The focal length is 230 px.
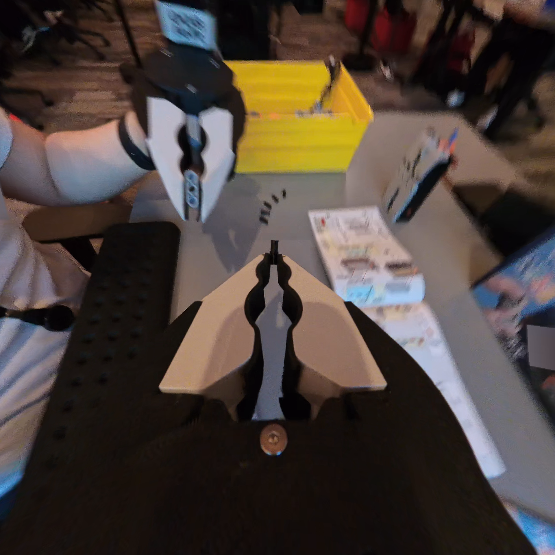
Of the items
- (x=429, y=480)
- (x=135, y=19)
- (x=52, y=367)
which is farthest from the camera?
(x=135, y=19)

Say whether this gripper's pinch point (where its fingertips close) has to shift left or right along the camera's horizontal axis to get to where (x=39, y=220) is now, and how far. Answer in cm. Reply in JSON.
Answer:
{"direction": "left", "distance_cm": 48.4}

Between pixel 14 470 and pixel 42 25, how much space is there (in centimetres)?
388.7

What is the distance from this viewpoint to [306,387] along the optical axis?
71 mm

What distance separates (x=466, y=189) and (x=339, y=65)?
0.354m

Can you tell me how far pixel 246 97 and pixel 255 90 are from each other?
23 mm

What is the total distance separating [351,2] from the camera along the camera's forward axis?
10.229 ft

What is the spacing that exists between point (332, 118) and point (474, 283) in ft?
1.083

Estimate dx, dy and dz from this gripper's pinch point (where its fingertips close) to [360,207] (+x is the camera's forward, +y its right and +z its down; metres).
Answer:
(0.261, 0.149, -0.110)

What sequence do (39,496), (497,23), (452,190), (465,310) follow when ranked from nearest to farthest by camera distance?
(39,496)
(465,310)
(452,190)
(497,23)

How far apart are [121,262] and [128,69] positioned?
2.832 meters

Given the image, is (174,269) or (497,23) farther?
(497,23)

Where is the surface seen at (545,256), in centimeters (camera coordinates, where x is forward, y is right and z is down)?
(24.6, 28.3, -2.2)

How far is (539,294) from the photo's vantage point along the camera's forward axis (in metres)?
0.253

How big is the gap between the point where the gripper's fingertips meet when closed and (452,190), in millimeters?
480

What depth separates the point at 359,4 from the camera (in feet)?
10.115

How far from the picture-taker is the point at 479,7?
1.616 m

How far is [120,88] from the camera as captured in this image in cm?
209.5

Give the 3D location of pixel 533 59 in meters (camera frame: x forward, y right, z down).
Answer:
(1.532, 1.684, -1.436)

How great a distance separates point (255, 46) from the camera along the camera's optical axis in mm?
1277

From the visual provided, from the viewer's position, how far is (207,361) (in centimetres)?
7.2

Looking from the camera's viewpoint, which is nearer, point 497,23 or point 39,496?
point 39,496

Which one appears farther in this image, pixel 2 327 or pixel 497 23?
pixel 497 23

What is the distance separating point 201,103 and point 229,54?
174.1 cm

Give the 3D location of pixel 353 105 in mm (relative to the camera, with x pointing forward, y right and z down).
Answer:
(429, 140, -317)

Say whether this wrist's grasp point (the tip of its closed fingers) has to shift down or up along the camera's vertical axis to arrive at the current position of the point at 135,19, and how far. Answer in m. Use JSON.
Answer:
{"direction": "up", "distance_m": 3.320}

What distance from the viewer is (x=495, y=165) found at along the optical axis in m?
0.503
